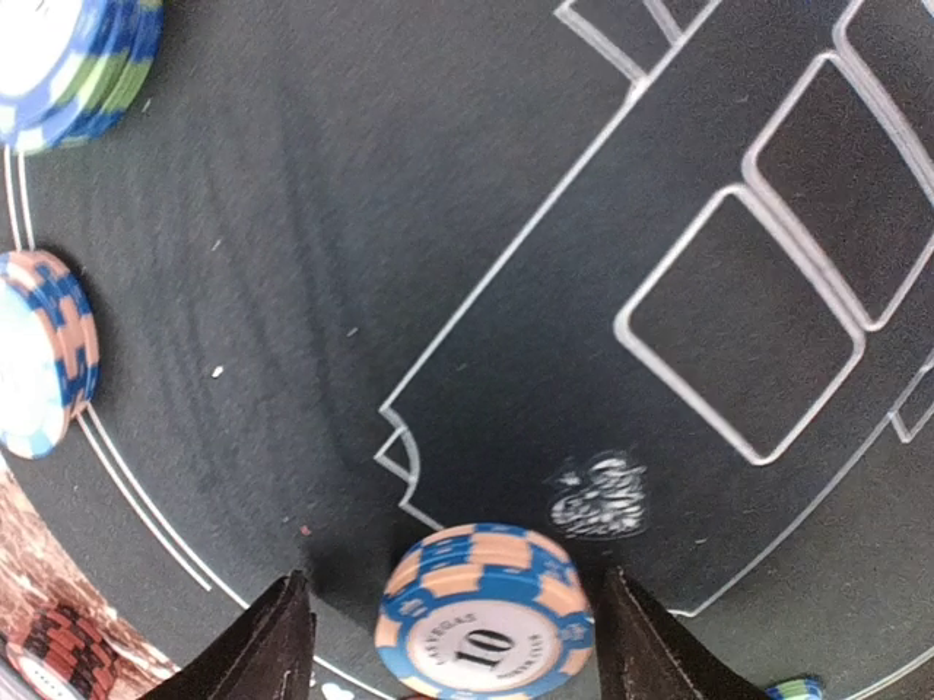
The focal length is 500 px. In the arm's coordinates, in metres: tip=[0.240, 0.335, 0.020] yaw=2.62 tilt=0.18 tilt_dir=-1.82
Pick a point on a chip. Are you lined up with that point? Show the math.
Chip: at (485, 611)
Where the gripper would land: (455, 604)
Offset right in the picture: about 0.006 m
Offset up in the picture: about 0.012 m
Picture right, in the arm's axes = (cos(yaw), sin(yaw)) = (cos(2.62), sin(2.62)) = (-0.867, 0.498)
Picture up, in the arm's axes = (-sin(yaw), cos(yaw)) = (-0.498, -0.867)
Move = offset right * picture right + offset up * picture up = 0.006 * (-0.867, 0.498) + 0.012 * (-0.498, -0.867) = (-0.011, -0.007) m
Target = tip + move = (0.240, 0.335) + (-0.011, -0.007) = (0.229, 0.328) m
Length of the move = sqrt((-0.011)^2 + (-0.007)^2) = 0.013 m
Lined up (within 0.02 m)? 0.013 < 0.02, so yes
